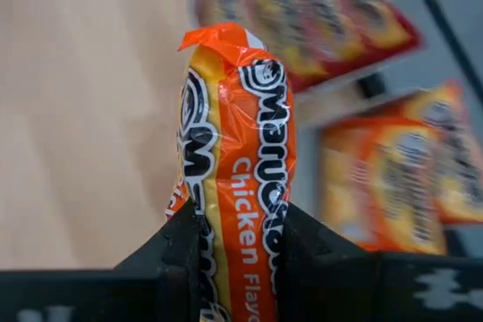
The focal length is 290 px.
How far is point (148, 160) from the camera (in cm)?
32.0
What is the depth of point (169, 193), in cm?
31.7
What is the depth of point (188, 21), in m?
0.347
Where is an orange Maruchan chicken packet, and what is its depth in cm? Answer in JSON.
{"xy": [235, 133], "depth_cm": 7.5}
